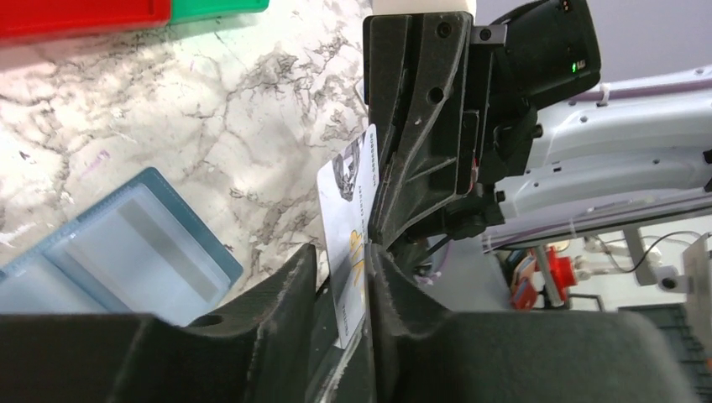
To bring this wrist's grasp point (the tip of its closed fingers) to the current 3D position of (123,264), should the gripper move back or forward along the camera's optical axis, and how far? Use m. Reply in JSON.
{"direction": "forward", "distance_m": 0.066}

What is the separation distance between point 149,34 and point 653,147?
0.43 meters

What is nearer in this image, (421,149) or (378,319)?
(378,319)

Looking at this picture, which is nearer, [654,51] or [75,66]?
[75,66]

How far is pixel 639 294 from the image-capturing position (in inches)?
97.90

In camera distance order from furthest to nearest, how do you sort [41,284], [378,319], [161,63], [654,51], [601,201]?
[601,201]
[654,51]
[161,63]
[41,284]
[378,319]

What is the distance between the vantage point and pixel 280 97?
38.3 centimetres

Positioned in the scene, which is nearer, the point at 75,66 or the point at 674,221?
the point at 75,66

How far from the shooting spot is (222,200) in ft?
0.97

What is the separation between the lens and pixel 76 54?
0.760ft

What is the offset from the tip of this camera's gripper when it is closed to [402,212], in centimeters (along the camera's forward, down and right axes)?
(3.3, -1.5, 2.9)

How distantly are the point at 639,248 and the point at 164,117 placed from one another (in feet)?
2.88

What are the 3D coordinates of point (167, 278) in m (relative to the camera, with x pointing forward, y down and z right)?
(0.234, 0.047, -0.125)

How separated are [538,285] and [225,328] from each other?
104.4 centimetres

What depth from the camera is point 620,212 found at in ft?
2.18

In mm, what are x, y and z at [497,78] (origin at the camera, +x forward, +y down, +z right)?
(259, -91, 98)

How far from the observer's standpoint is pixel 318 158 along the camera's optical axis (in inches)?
16.23

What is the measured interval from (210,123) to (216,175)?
1.79 inches

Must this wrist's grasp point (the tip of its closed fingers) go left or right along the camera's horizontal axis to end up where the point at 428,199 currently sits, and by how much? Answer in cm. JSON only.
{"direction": "right", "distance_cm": 4.7}

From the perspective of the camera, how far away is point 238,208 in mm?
306

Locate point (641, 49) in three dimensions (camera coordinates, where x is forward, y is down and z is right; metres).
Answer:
(0.549, -0.239, 0.429)

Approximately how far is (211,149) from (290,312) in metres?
0.24

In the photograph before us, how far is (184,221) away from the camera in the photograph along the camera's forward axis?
25.6cm

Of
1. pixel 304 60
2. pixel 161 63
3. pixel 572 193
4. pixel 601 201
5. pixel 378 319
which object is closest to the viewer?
pixel 378 319

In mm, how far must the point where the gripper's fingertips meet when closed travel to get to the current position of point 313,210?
239

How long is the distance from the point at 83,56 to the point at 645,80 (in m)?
0.43

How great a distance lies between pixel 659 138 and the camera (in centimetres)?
31.1
